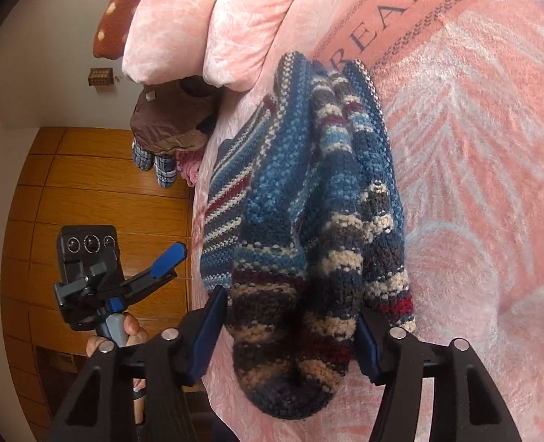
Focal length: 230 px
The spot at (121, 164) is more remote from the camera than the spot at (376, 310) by 1.859 m.
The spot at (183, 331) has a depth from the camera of 0.078 m.
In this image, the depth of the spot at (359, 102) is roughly 0.130 m.
